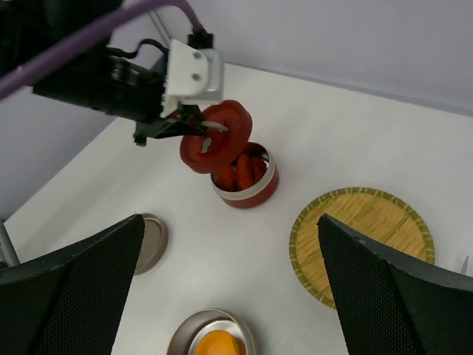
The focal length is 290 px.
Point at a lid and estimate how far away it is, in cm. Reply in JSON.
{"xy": [222, 133], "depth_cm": 39.3}
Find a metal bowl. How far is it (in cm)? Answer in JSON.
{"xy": [185, 342], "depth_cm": 37.6}
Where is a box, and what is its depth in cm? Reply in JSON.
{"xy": [255, 191], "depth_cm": 45.9}
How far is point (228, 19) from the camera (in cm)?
68.3
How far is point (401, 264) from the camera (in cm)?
8.5
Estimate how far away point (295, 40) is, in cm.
59.6
